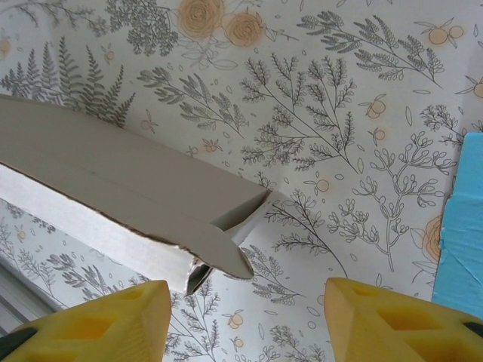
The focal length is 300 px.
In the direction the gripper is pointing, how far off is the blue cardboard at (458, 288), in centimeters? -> 8.0
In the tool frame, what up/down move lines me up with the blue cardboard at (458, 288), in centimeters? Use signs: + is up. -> -8.1
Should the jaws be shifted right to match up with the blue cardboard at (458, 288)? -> yes
